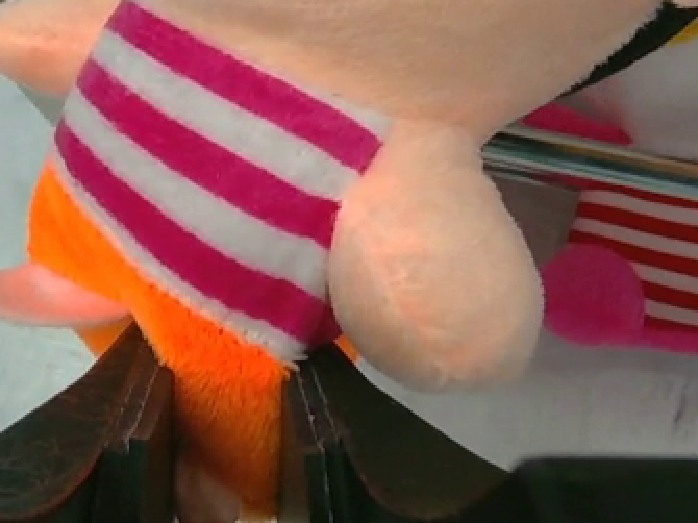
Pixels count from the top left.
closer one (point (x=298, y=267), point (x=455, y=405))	point (x=298, y=267)
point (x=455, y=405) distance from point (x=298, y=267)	28 cm
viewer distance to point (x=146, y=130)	12 cm
